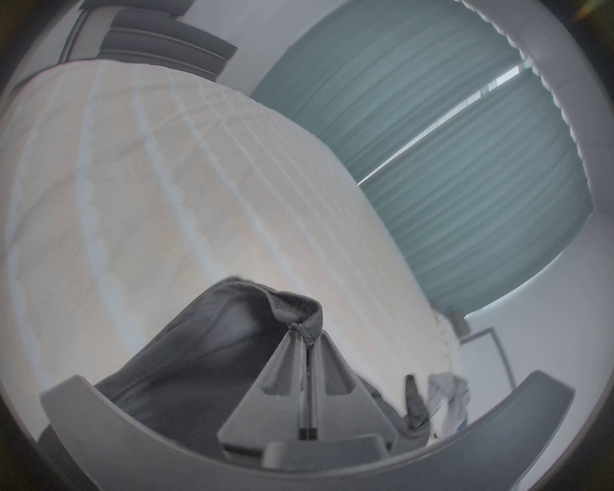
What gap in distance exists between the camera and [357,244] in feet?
1.350

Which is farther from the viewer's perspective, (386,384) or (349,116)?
(349,116)

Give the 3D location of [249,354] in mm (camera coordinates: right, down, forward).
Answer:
(-42, 82, 106)

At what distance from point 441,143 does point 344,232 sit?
132.8 centimetres

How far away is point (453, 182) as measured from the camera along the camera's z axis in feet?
3.214

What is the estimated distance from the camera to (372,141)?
1.167m

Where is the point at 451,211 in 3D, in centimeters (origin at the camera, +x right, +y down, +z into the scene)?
(116.5, -26.7, 105.3)

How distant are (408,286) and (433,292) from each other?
98.8 centimetres

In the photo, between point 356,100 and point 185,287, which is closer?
point 185,287

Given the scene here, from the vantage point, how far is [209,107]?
23.4 cm

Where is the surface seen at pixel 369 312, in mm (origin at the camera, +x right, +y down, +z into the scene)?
(116, 123, 280)

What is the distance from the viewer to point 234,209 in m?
0.174

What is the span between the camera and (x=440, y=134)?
2.953 ft

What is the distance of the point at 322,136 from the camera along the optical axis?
132.4 cm

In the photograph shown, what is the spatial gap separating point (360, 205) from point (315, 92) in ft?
4.379

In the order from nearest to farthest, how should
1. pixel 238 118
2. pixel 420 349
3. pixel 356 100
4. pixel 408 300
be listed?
pixel 238 118 < pixel 420 349 < pixel 408 300 < pixel 356 100

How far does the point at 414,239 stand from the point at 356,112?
46.60 inches

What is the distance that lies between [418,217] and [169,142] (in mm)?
1516

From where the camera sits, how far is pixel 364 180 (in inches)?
51.05

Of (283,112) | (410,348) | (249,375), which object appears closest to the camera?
(249,375)

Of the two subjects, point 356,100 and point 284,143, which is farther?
point 356,100

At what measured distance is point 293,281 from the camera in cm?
18.5

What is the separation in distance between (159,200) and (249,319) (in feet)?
0.419
